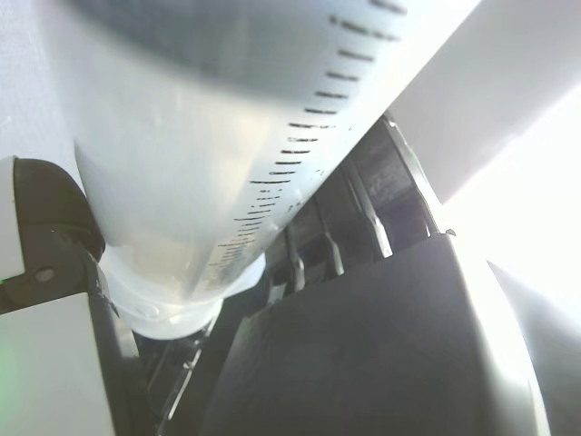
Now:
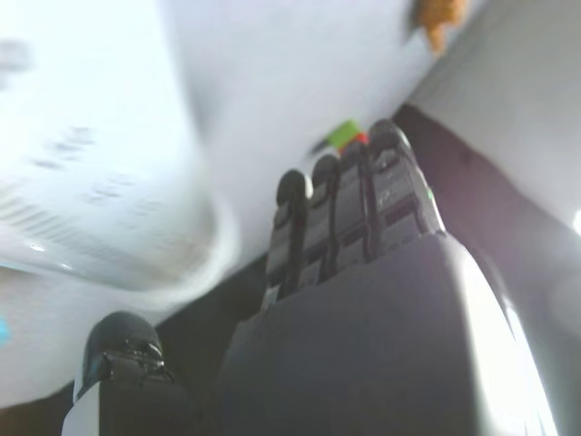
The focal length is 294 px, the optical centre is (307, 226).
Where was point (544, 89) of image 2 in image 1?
[393, 109]
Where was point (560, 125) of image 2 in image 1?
[409, 137]
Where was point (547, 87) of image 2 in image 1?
[395, 108]
